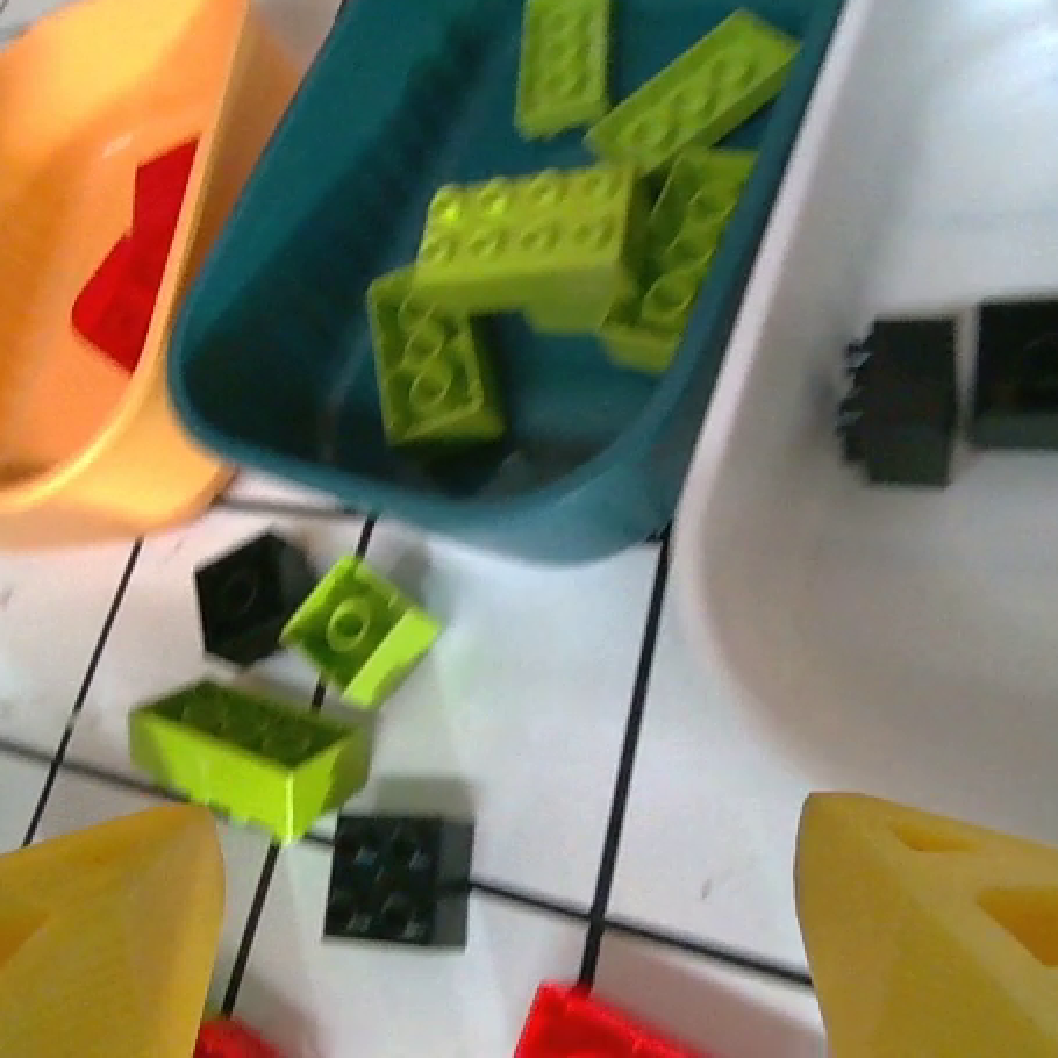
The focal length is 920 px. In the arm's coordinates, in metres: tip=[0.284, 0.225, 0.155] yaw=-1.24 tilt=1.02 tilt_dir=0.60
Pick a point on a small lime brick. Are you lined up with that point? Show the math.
Small lime brick: pixel (356, 628)
Going straight down, the gripper lands at: (757, 930)
Offset right in the image ≈ -0.100 m
Offset up in the image ≈ 0.084 m
Image right, in the arm's axes = (cos(yaw), sin(yaw)) = (cos(-1.24), sin(-1.24)) = (0.325, -0.946)
Image up, in the arm's axes = (-sin(yaw), cos(yaw)) = (0.946, 0.325)
Move = offset right × image right + offset up × image up = -0.100 × (0.325, -0.946) + 0.084 × (0.946, 0.325) = (0.047, 0.122) m
Target = tip + move = (0.284, 0.225) + (0.047, 0.122) = (0.331, 0.347) m
Distance to move = √(0.047² + 0.122²) = 0.131 m
Lined up (within 0.02 m)? 0.131 ≥ 0.02, so no
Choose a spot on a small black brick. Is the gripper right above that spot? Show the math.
Small black brick: pixel (249, 594)
Going straight down, the gripper lands at: (757, 930)
Offset right in the image ≈ -0.133 m
Offset up in the image ≈ 0.097 m
Image right, in the arm's axes = (cos(yaw), sin(yaw)) = (cos(-1.24), sin(-1.24)) = (0.325, -0.946)
Image up, in the arm's axes = (-sin(yaw), cos(yaw)) = (0.946, 0.325)
Move = offset right × image right + offset up × image up = -0.133 × (0.325, -0.946) + 0.097 × (0.946, 0.325) = (0.049, 0.157) m
Target = tip + move = (0.284, 0.225) + (0.049, 0.157) = (0.333, 0.382) m
Distance to move = √(0.049² + 0.157²) = 0.164 m
Lined up (within 0.02 m)? 0.164 ≥ 0.02, so no
